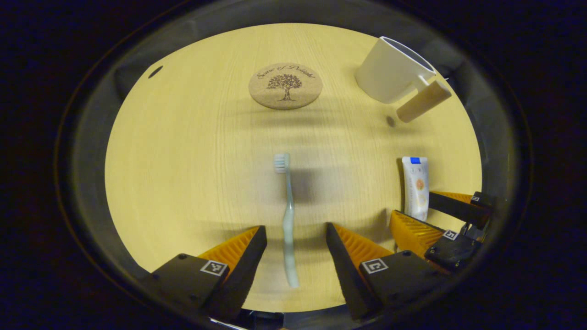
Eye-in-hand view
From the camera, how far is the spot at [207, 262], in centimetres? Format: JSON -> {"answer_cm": 6.4}
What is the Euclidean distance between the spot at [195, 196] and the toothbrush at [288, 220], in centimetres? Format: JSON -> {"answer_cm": 11.3}
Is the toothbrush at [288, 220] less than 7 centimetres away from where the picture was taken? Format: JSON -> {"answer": false}
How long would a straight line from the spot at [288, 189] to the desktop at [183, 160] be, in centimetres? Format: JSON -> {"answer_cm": 13.7}
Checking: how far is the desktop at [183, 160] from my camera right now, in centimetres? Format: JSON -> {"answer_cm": 14.5}
